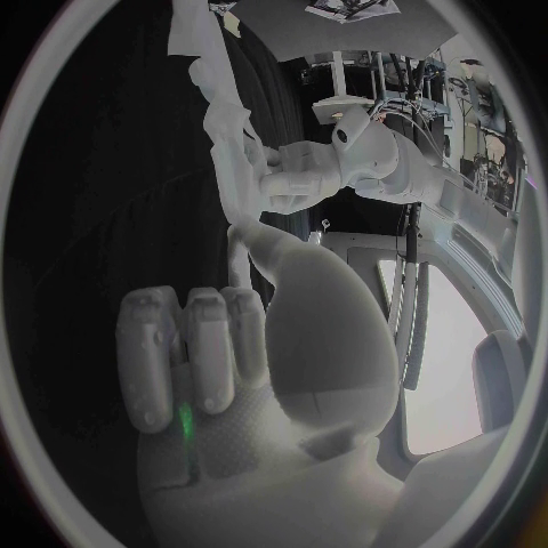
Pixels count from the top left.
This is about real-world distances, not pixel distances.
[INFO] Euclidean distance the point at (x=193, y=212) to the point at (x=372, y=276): 2.198m
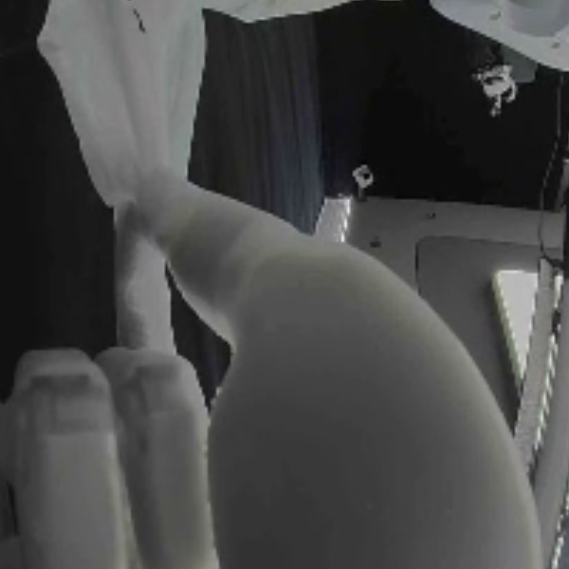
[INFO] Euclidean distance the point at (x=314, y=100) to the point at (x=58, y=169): 2.309m
